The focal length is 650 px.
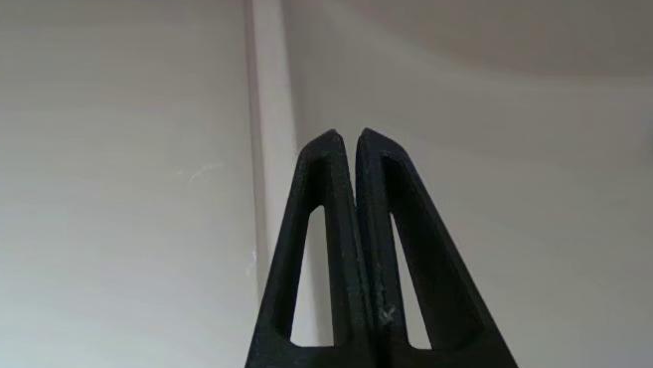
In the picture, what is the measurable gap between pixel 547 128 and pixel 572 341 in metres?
0.161

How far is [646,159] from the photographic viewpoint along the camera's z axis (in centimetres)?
43.9

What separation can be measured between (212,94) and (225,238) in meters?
0.103

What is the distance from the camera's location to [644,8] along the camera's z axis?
459mm

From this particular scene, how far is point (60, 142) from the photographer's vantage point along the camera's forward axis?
1.155ft

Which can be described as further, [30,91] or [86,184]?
[30,91]

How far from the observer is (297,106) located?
1.001ft

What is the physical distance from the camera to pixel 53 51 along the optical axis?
400 mm

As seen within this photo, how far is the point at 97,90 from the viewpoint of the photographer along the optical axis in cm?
38.0

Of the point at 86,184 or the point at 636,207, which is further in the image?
the point at 636,207

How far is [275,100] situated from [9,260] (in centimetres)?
15.1

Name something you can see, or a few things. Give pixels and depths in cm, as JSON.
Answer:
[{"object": "counter", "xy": [53, 165], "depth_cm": 34.2}]

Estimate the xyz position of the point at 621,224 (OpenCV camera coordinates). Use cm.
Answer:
(18.0, 2.5, 40.5)

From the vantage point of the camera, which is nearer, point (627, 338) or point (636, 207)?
point (627, 338)

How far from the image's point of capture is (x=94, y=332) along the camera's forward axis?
0.928ft

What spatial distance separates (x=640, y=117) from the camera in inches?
18.29

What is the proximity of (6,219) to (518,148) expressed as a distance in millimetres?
319

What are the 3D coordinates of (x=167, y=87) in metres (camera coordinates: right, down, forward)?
(-0.097, -0.058, 0.384)
